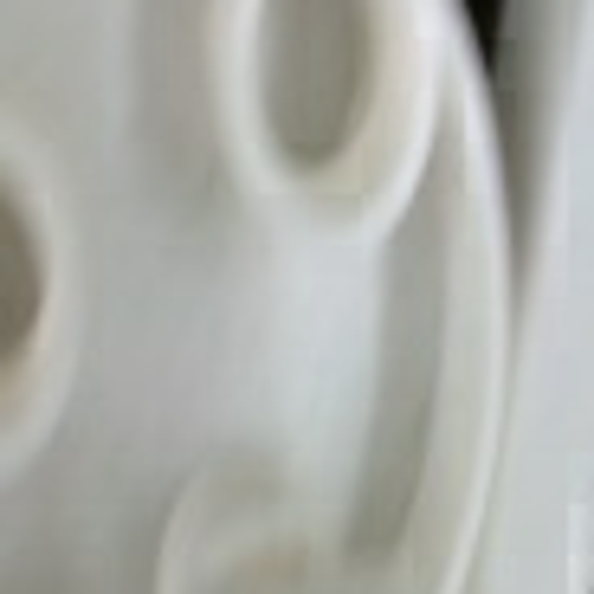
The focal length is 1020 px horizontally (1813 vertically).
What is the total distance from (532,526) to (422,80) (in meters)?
0.047

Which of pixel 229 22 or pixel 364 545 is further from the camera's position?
pixel 364 545

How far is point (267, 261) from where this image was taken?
17.3cm

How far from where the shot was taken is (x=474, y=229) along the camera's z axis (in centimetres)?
16.3

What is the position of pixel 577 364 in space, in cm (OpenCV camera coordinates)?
(4.6, 0.6, 16.6)

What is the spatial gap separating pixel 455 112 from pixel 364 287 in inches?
1.09

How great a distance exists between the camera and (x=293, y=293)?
0.175 m

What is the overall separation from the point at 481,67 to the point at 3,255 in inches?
3.34

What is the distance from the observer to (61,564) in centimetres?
17.2

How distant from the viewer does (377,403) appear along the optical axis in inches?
7.10

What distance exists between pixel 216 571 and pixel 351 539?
3.4cm

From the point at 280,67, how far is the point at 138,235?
28 millimetres

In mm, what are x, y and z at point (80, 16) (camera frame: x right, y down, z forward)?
(-33, -24, 160)

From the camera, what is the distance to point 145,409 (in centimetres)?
17.2

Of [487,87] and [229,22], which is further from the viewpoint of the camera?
[487,87]

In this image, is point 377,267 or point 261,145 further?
point 377,267

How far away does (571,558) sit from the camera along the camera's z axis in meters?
0.170

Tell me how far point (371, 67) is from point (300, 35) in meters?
0.012

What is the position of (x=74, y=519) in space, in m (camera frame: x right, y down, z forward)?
(-0.038, 0.021, 0.172)

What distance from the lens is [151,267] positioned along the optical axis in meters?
0.169

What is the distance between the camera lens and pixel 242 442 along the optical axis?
176mm
